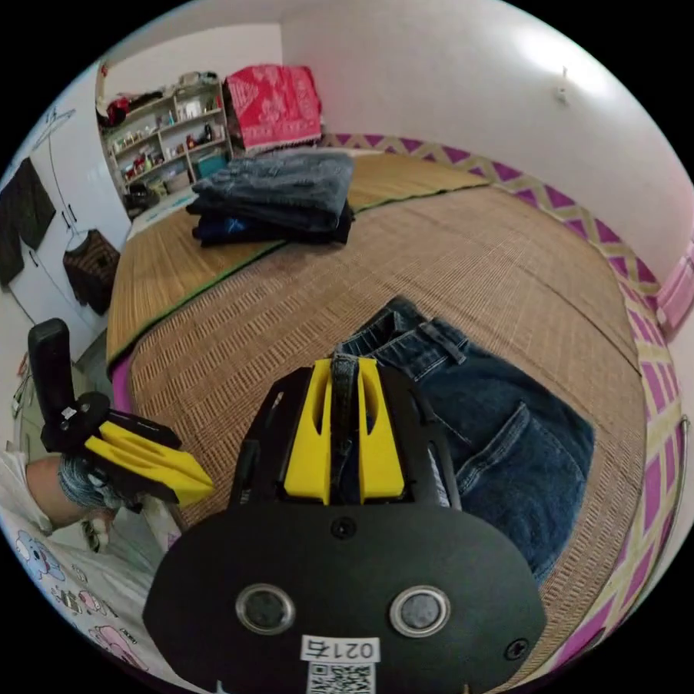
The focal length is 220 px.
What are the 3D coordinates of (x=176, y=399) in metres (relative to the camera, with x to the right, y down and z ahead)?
(-0.264, 0.077, 0.267)

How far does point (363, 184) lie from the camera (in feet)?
2.646

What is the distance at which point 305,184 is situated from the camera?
1.356 feet

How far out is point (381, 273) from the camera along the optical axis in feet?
1.376

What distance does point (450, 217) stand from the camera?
2.070ft

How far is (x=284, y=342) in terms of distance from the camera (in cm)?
32.2

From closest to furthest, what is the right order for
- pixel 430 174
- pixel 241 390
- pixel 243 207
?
pixel 241 390 < pixel 243 207 < pixel 430 174

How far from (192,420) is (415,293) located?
16.67 inches

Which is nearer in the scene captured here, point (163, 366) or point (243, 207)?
point (163, 366)

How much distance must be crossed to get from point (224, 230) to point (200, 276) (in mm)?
141

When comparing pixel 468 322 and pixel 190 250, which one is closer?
pixel 468 322

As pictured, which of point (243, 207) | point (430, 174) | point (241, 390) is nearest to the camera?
point (241, 390)

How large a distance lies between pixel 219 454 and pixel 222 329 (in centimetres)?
21.0

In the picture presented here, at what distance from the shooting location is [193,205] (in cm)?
42.1

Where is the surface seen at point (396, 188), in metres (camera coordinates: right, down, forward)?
(0.208, -0.683, 0.781)

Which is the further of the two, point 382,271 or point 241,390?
point 382,271

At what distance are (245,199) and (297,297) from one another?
10.90 inches

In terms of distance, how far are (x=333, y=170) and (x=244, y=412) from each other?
582mm

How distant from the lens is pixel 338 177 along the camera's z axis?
0.442 m

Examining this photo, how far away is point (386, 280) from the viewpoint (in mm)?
407

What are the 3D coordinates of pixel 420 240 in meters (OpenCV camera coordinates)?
(0.189, -0.281, 0.511)

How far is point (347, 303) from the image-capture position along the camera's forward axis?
368 mm

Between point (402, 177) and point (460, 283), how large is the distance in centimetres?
91.9
